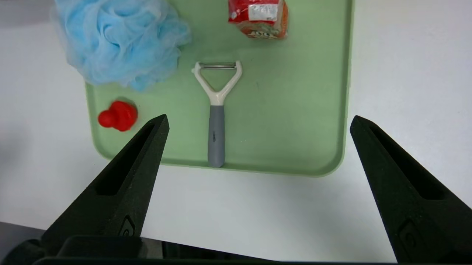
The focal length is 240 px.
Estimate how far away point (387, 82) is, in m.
0.269
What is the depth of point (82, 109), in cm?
40.0
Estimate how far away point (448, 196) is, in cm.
7.2
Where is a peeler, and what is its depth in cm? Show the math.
Position in the image: (217, 96)
Endpoints: (216, 62), (219, 167)
Span in the image = sqrt((219 - 216)^2 + (167 - 62)^2) = 105 px
Physical span: about 14.0 cm
Distance from the camera = focal length * physical span / span in the image = 240 * 14.0 / 105 = 32.0 cm
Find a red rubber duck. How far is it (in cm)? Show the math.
Position in the image: (117, 118)
Endpoints: (114, 128), (121, 101)
Span in the image = sqrt((121 - 114)^2 + (128 - 101)^2) = 28 px
Physical span: about 4.2 cm
Distance from the camera = focal length * physical span / span in the image = 240 * 4.2 / 28 = 36.0 cm
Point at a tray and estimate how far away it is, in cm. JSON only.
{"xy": [285, 102], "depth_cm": 30.4}
